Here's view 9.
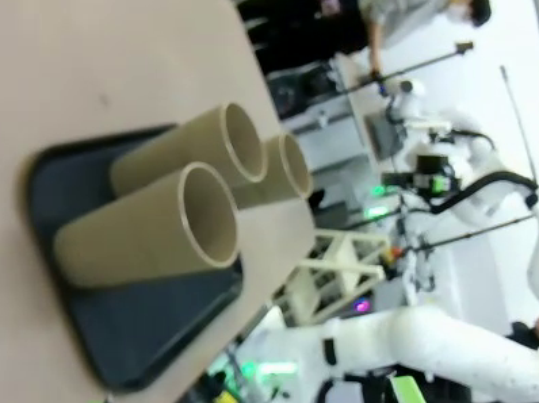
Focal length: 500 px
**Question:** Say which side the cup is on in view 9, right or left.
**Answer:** left

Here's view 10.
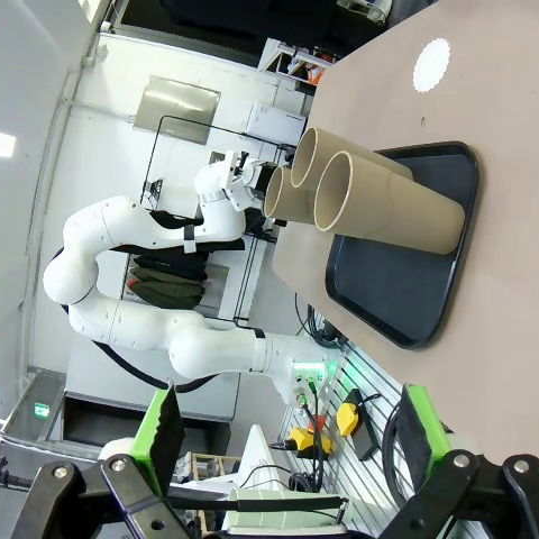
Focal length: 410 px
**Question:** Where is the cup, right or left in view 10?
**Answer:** right

